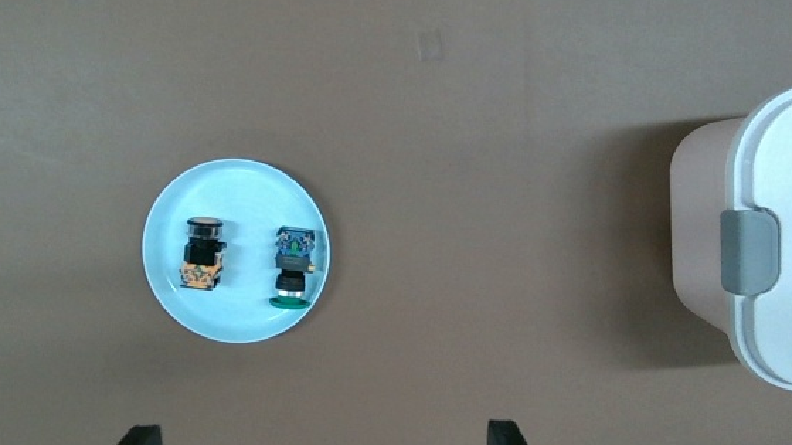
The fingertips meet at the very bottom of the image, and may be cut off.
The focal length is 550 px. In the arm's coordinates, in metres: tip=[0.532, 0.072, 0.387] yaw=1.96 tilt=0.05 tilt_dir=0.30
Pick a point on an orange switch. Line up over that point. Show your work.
Orange switch: at (200, 262)
Spot straight below the gripper: (354, 232)
Error right in the image ≈ -0.148 m
Error up in the image ≈ -0.020 m
Image right, in the arm's axes = (cos(yaw), sin(yaw)) = (cos(1.96), sin(1.96)) = (-0.379, 0.925)
Image up, in the arm's axes = (-sin(yaw), cos(yaw)) = (-0.925, -0.379)
Move = error right × image right + error up × image up = -0.148 × (-0.379, 0.925) + (-0.020) × (-0.925, -0.379) = (0.075, -0.129) m
Target = tip + move = (0.532, 0.072) + (0.075, -0.129) = (0.607, -0.057) m
Distance to move = √(0.075² + (-0.129)²) = 0.149 m
Already lined up (within 0.02 m)? 0.149 ≥ 0.02, so no
